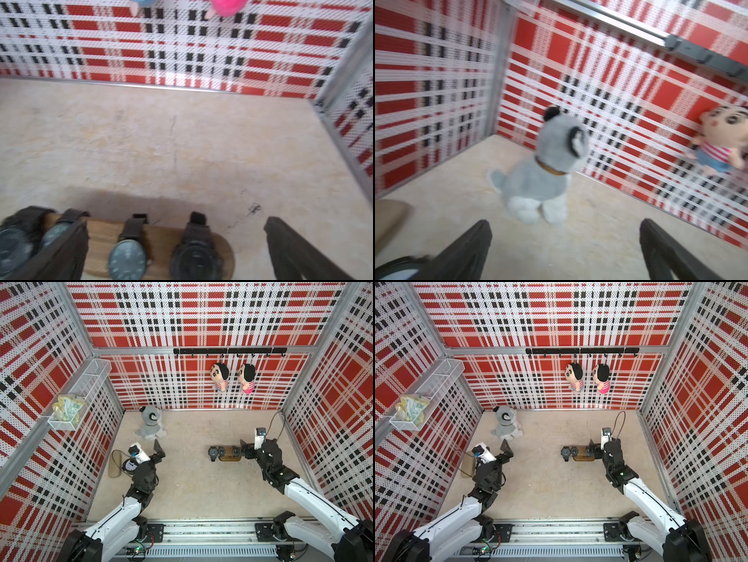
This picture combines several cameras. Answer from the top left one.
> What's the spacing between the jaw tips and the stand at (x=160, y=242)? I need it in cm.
13.3 cm
